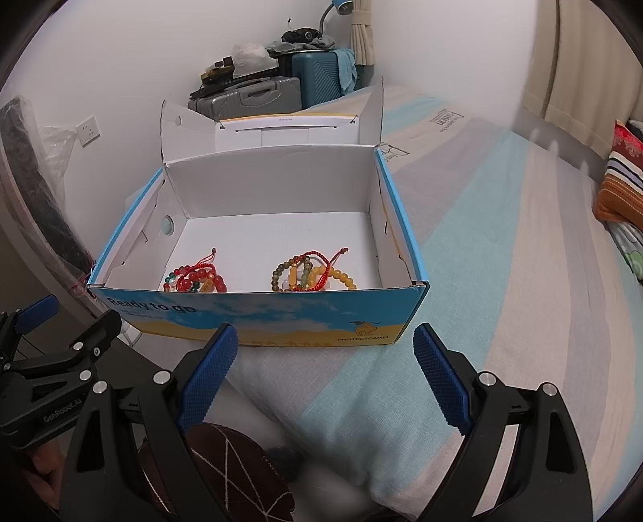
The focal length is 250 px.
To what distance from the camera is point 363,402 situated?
22.3 cm

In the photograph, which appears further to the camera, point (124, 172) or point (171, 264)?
point (124, 172)

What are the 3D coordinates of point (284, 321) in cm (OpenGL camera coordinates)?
(-3.6, -4.9, -20.6)

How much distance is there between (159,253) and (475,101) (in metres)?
1.363

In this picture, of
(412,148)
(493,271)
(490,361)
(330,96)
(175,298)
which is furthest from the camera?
(330,96)

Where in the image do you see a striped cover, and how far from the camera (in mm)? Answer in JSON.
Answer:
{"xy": [502, 300], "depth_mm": 288}

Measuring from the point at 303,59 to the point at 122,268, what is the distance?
107.2 cm

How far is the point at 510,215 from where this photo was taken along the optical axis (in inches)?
17.04

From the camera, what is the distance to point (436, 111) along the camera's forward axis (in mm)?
862

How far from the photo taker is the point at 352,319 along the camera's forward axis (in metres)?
0.206

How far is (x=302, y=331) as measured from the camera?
8.80 inches

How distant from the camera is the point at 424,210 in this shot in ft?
1.385

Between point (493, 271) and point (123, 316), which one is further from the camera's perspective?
point (493, 271)

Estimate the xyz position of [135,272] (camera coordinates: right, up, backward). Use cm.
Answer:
(-25.5, -1.1, -25.8)

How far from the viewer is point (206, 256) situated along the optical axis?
13.47 inches

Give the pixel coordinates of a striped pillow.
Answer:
(618, 189)

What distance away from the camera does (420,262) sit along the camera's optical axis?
0.602 ft

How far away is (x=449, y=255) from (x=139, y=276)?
1.477 feet

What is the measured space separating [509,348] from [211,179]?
48.8 centimetres
